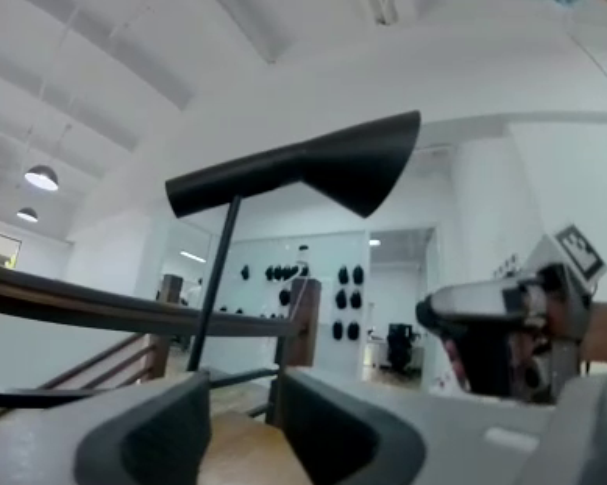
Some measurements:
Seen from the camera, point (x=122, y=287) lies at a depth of 8.8 feet.
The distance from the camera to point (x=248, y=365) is 10.6 feet.
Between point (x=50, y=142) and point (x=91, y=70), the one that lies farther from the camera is point (x=50, y=142).
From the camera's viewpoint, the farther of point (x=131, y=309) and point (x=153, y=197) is point (x=153, y=197).
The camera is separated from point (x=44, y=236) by 11.6 feet.
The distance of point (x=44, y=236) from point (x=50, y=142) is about 8.2 feet.
